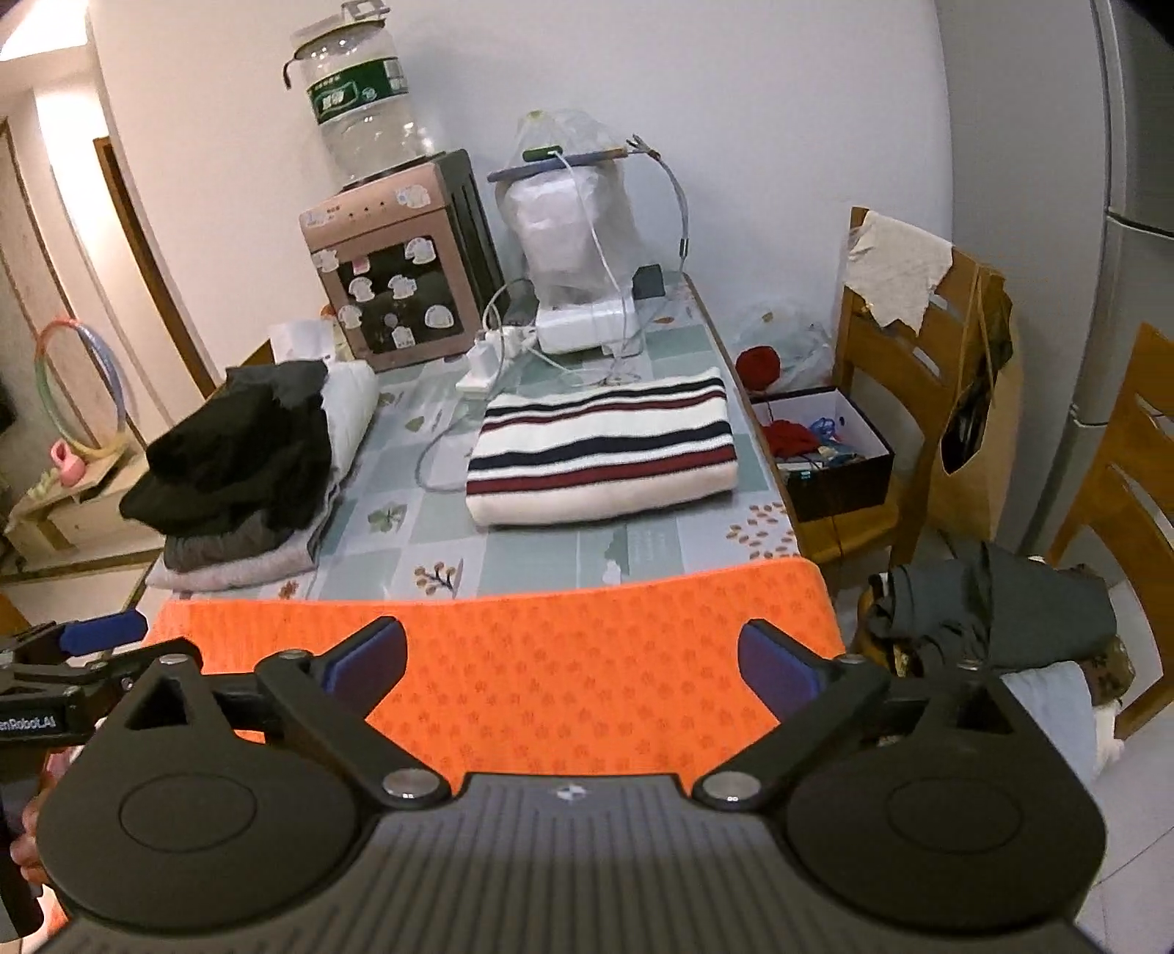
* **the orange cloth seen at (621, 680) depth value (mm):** 407
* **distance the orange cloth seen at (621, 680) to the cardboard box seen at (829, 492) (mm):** 641
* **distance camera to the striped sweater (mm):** 546
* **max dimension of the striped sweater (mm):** 272
